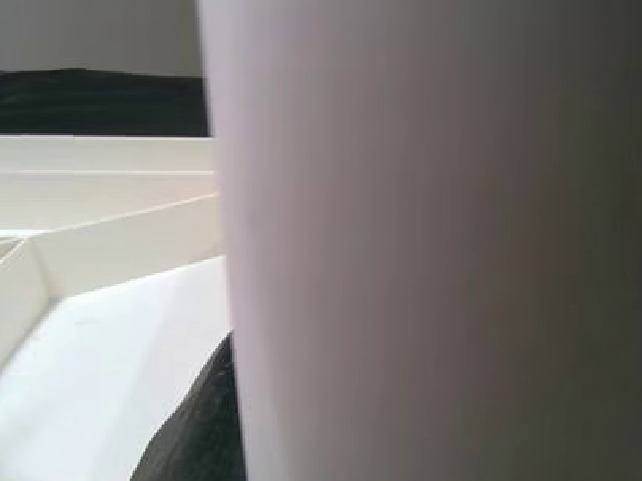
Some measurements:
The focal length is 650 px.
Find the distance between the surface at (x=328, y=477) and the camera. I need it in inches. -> 2.6 inches
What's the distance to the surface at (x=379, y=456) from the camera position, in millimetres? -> 63 millimetres
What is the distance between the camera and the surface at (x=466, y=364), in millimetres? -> 58 millimetres
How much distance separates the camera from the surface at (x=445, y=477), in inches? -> 2.4 inches
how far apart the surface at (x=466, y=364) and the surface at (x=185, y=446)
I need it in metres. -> 0.034 metres
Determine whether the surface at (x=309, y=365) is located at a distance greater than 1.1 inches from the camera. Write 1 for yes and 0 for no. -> 1
